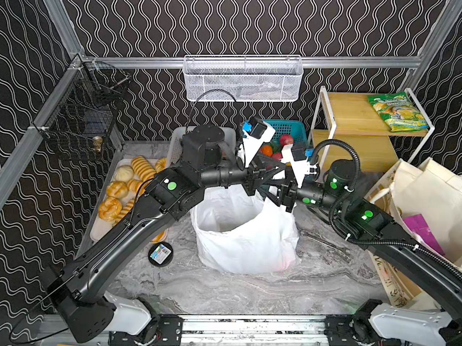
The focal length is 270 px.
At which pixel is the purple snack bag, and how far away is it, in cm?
(417, 223), 80.5 cm
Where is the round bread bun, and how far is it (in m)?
(111, 208), 0.964 m
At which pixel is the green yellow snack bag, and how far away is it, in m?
(400, 114), 0.800 m
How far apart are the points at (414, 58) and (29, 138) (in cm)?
123.4
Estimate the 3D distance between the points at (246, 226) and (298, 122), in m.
0.66
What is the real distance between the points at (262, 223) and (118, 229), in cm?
35.9
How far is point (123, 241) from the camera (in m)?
0.42
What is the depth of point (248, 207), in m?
0.86
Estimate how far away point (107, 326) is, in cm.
46.9
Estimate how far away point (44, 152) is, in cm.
78.1
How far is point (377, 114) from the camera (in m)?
0.84
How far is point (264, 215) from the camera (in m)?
0.67
